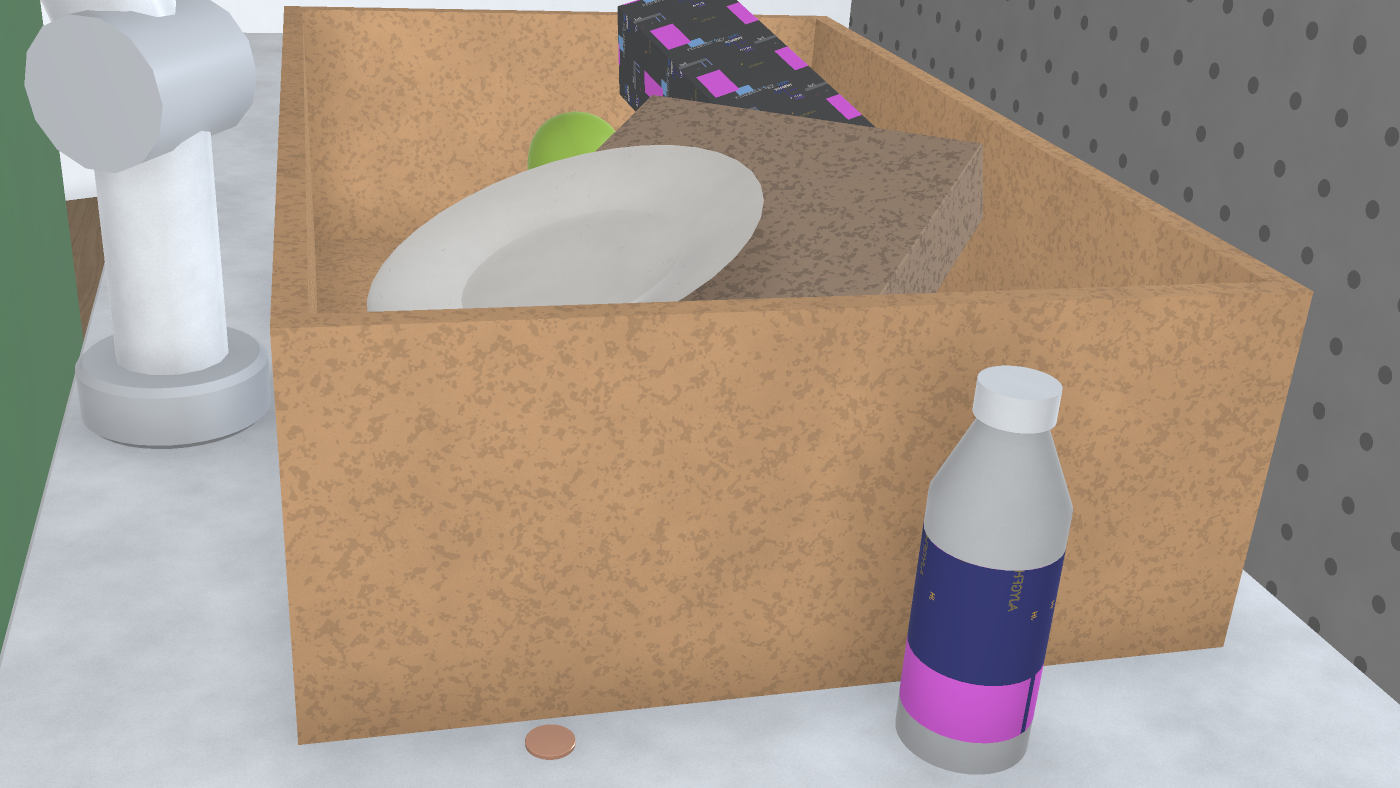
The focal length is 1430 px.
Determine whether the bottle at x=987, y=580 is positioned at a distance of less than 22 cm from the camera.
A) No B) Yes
A

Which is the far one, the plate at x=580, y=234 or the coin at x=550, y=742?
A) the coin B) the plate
B

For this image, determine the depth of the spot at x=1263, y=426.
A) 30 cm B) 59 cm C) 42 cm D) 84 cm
B

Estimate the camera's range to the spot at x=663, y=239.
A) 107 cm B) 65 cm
B

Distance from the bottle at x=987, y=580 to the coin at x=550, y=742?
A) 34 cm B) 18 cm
B

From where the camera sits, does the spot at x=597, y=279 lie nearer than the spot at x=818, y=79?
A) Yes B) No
A

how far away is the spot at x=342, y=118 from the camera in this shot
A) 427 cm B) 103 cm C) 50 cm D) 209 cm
B

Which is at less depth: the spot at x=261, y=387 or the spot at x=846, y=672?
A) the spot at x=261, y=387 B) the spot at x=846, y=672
B

